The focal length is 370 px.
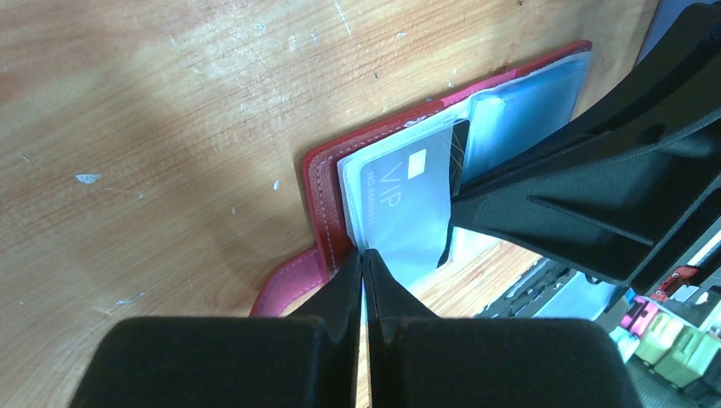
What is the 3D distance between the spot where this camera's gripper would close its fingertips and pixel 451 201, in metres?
0.05

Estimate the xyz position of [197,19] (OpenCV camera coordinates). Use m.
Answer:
(-0.037, -0.041, 0.079)

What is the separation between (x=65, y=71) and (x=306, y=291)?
10.2 centimetres

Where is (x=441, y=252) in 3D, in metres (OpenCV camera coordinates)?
(0.037, 0.022, 0.183)

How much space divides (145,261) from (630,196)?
0.555ft

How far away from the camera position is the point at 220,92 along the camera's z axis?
0.09 m

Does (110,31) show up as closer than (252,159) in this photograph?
Yes

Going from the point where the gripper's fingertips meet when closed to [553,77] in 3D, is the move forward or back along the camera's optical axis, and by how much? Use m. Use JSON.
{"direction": "forward", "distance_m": 0.019}

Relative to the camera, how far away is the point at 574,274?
432 millimetres

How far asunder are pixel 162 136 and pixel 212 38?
26mm

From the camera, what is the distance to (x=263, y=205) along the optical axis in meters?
0.12

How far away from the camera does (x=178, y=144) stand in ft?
0.30

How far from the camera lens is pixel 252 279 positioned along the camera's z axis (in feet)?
0.42

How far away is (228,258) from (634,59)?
0.26 meters

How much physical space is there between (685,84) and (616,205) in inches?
1.84

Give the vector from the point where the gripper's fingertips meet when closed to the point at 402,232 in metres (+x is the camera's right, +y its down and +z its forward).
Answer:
(0.016, -0.008, 0.007)

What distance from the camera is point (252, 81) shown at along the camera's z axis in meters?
0.09

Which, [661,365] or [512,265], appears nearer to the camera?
[512,265]

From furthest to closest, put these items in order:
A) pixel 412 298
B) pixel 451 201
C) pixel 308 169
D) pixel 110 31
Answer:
pixel 451 201 > pixel 308 169 > pixel 412 298 > pixel 110 31

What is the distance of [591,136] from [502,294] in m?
0.20

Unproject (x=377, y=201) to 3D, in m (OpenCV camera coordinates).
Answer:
(0.004, -0.003, 0.138)

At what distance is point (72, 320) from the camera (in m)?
0.10

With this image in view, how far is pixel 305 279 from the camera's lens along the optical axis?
0.14 meters

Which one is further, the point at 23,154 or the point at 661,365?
the point at 661,365

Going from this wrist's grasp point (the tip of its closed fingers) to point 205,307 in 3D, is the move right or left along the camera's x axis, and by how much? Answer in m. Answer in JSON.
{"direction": "left", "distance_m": 0.053}

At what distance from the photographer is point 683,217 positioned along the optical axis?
0.427 ft

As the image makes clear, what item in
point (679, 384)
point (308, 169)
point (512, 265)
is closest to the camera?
point (308, 169)
